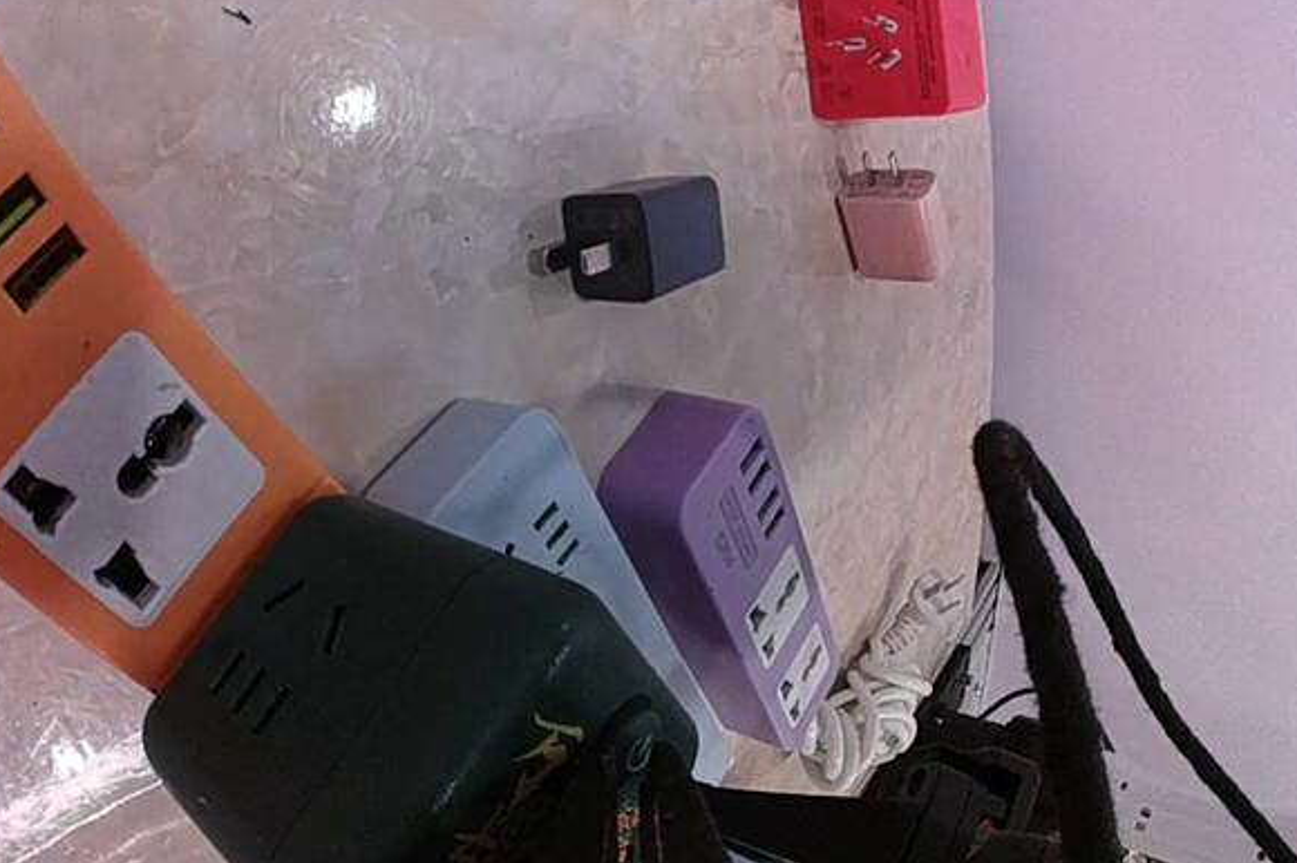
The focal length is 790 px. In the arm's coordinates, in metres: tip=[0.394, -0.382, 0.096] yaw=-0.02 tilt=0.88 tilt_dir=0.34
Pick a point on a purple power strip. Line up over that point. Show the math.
Purple power strip: pixel (696, 501)
Going straight down, the gripper lands at: (292, 574)
Gap right in the picture ≈ 0.104 m
Gap up in the picture ≈ -0.004 m
Picture right, in the arm's axes = (cos(yaw), sin(yaw)) = (cos(-0.02), sin(-0.02)) = (1.000, -0.020)
Picture up, in the arm's axes = (-sin(yaw), cos(yaw)) = (0.020, 1.000)
Move = gap right × picture right + gap up × picture up = 0.104 × (1.000, -0.020) + (-0.004) × (0.020, 1.000) = (0.104, -0.006) m
Goal = tip + move = (0.394, -0.382) + (0.104, -0.006) = (0.498, -0.388) m
Distance to move = √(0.104² + (-0.006)²) = 0.104 m
Lined up already (within 0.02 m)? 0.104 ≥ 0.02, so no
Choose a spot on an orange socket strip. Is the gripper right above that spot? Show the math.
Orange socket strip: pixel (25, 291)
Going straight down, the gripper lands at: (292, 574)
Gap right in the picture ≈ -0.051 m
Gap up in the picture ≈ 0.065 m
Picture right, in the arm's axes = (cos(yaw), sin(yaw)) = (cos(-0.02), sin(-0.02)) = (1.000, -0.020)
Picture up, in the arm's axes = (-sin(yaw), cos(yaw)) = (0.020, 1.000)
Move = gap right × picture right + gap up × picture up = -0.051 × (1.000, -0.020) + 0.065 × (0.020, 1.000) = (-0.050, 0.066) m
Goal = tip + move = (0.394, -0.382) + (-0.050, 0.066) = (0.344, -0.316) m
Distance to move = √((-0.050)² + 0.066²) = 0.083 m
Lined up (within 0.02 m)? 0.083 ≥ 0.02, so no
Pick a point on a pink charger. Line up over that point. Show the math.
Pink charger: pixel (891, 211)
Going straight down, the gripper lands at: (292, 574)
Gap right in the picture ≈ 0.252 m
Gap up in the picture ≈ 0.079 m
Picture right, in the arm's axes = (cos(yaw), sin(yaw)) = (cos(-0.02), sin(-0.02)) = (1.000, -0.020)
Picture up, in the arm's axes = (-sin(yaw), cos(yaw)) = (0.020, 1.000)
Move = gap right × picture right + gap up × picture up = 0.252 × (1.000, -0.020) + 0.079 × (0.020, 1.000) = (0.254, 0.074) m
Goal = tip + move = (0.394, -0.382) + (0.254, 0.074) = (0.648, -0.308) m
Distance to move = √(0.254² + 0.074²) = 0.265 m
Lined up already (within 0.02 m)? 0.265 ≥ 0.02, so no
